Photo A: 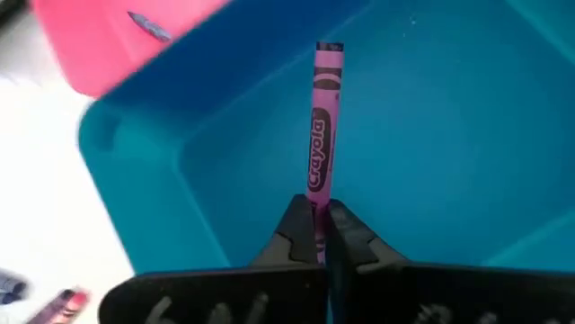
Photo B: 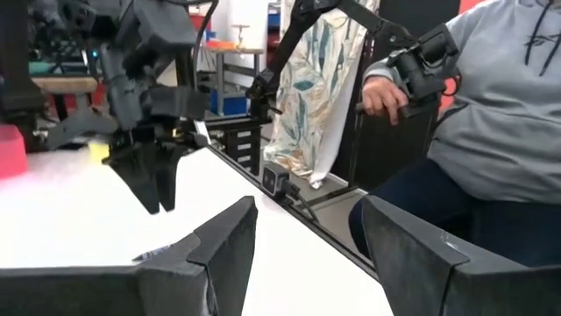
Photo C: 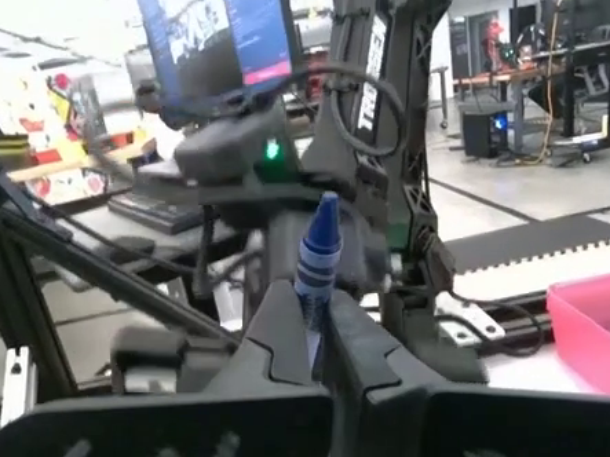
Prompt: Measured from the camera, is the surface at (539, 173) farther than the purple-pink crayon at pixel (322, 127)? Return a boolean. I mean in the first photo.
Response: True

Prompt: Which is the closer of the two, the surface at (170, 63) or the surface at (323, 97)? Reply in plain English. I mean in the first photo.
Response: Measured from the camera, the closer of the surface at (170, 63) and the surface at (323, 97) is the surface at (323, 97).

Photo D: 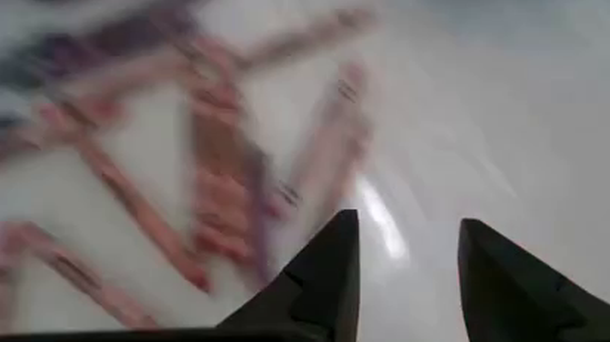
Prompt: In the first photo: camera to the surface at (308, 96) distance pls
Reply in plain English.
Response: The surface at (308, 96) sits 20.1 cm from the camera.

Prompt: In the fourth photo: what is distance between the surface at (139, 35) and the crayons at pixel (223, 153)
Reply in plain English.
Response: Going straight from the surface at (139, 35) to the crayons at pixel (223, 153) covers 8.0 cm.

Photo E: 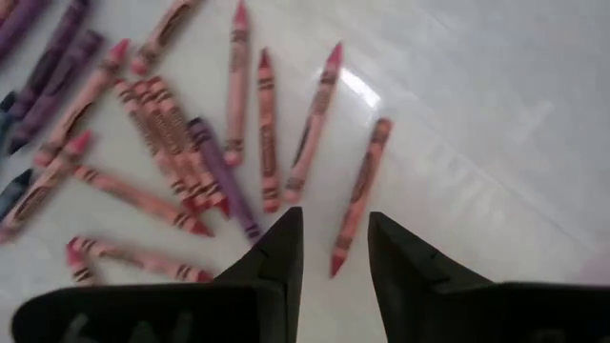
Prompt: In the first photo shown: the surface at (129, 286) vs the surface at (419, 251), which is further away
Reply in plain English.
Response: Of the surface at (129, 286) and the surface at (419, 251), the one sitting further away is the surface at (419, 251).

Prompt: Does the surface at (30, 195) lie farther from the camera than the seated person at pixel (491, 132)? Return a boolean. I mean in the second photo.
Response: False

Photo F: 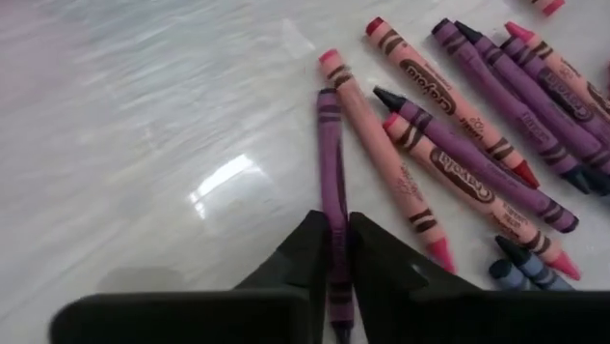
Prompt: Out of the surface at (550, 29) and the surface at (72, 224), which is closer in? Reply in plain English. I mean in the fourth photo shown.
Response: Out of the surface at (550, 29) and the surface at (72, 224), closest to the camera is the surface at (72, 224).

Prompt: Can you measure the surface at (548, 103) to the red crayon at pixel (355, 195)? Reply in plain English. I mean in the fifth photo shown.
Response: From the surface at (548, 103) to the red crayon at pixel (355, 195) it is 11.2 cm.

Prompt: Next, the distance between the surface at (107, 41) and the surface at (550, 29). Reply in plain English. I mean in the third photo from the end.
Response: The distance separating the surface at (107, 41) and the surface at (550, 29) is roughly 25.0 cm.

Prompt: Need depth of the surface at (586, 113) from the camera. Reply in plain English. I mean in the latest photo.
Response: The surface at (586, 113) is at a depth of 12.4 cm.

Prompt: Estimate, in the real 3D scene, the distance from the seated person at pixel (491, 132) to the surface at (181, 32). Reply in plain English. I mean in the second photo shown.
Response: The distance of the seated person at pixel (491, 132) from the surface at (181, 32) is about 66.2 cm.

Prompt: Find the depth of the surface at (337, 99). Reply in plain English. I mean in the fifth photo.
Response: In camera coordinates, the surface at (337, 99) has a depth of 17.3 cm.

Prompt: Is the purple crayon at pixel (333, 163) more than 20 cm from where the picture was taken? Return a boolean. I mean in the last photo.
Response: False

